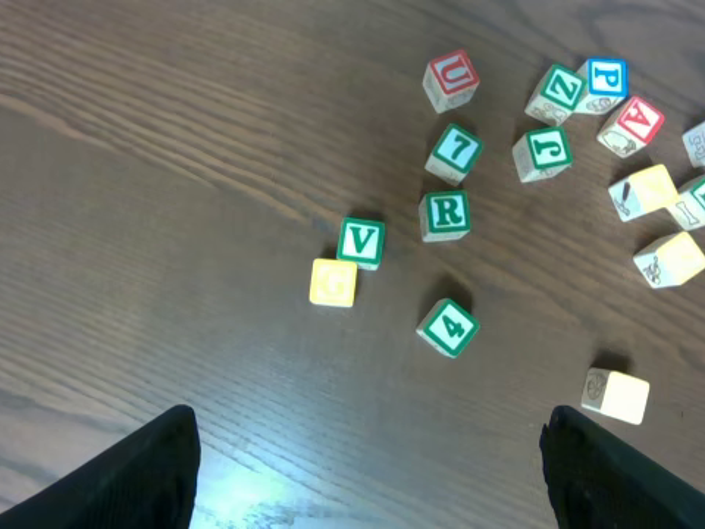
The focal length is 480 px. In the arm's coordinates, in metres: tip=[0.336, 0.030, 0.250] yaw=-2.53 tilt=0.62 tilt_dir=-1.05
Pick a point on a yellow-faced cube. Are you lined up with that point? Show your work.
Yellow-faced cube: at (332, 272)
Going straight down, the gripper lands at: (340, 367)
Offset right in the picture ≈ -0.008 m
Offset up in the picture ≈ 0.065 m
Picture right, in the arm's axes = (cos(yaw), sin(yaw)) = (cos(-2.53), sin(-2.53)) = (-0.819, -0.574)
Picture up, in the arm's axes = (-sin(yaw), cos(yaw)) = (0.574, -0.819)
Move = offset right × picture right + offset up × picture up = -0.008 × (-0.819, -0.574) + 0.065 × (0.574, -0.819) = (0.044, -0.049) m
Goal = tip + move = (0.336, 0.030) + (0.044, -0.049) = (0.380, -0.019) m
Length of the move = √(0.044² + (-0.049)²) = 0.066 m
Lined up (within 0.02 m)? 0.066 ≥ 0.02, so no
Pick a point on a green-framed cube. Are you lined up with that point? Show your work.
Green-framed cube: at (362, 232)
Going straight down, the gripper lands at: (340, 367)
Offset right in the picture ≈ 0.012 m
Offset up in the picture ≈ 0.093 m
Picture right, in the arm's axes = (cos(yaw), sin(yaw)) = (cos(-2.53), sin(-2.53)) = (-0.819, -0.574)
Picture up, in the arm's axes = (-sin(yaw), cos(yaw)) = (0.574, -0.819)
Move = offset right × picture right + offset up × picture up = 0.012 × (-0.819, -0.574) + 0.093 × (0.574, -0.819) = (0.044, -0.083) m
Goal = tip + move = (0.336, 0.030) + (0.044, -0.083) = (0.380, -0.053) m
Length of the move = √(0.044² + (-0.083)²) = 0.094 m
Lined up (within 0.02 m)? 0.094 ≥ 0.02, so no
